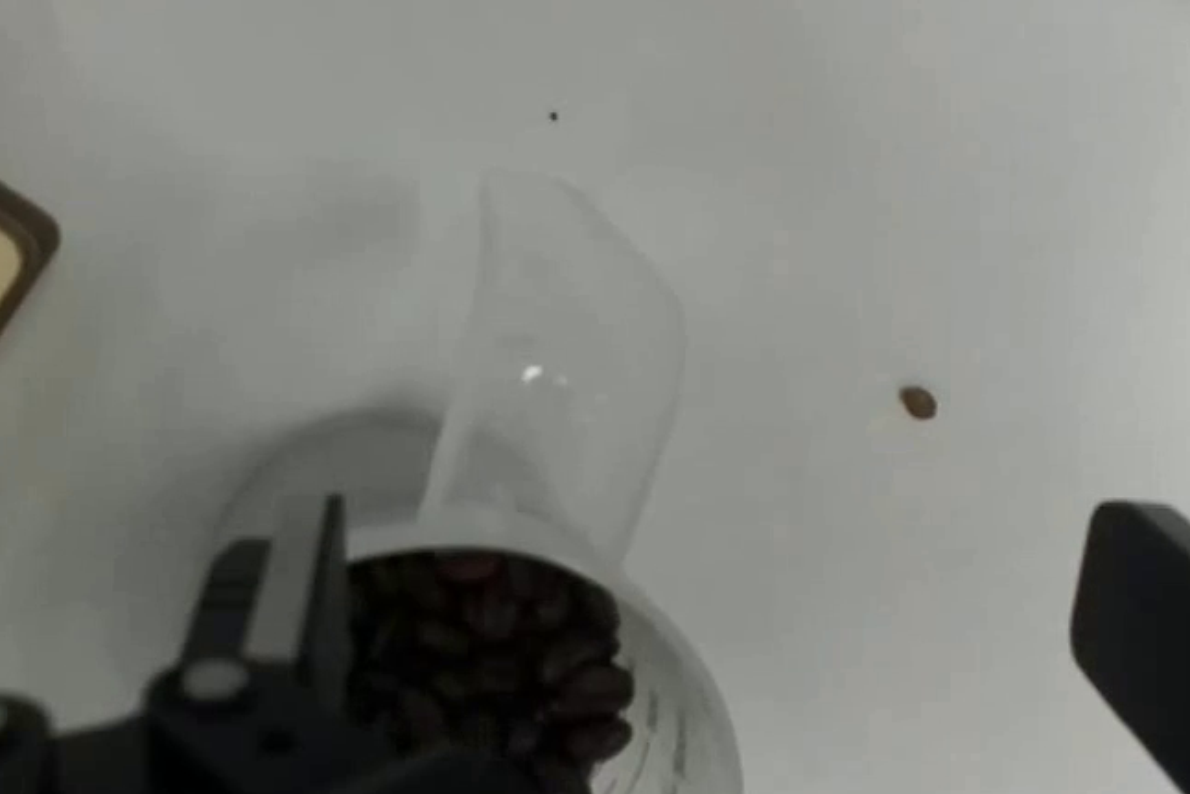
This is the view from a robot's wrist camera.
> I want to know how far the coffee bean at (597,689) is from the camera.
21 centimetres.
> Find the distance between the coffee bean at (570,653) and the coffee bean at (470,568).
2 centimetres.
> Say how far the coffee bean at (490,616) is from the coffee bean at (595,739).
3 centimetres.
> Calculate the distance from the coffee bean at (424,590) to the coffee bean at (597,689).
3 centimetres.
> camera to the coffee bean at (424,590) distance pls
21 centimetres.
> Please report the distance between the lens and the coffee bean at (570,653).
21 centimetres.
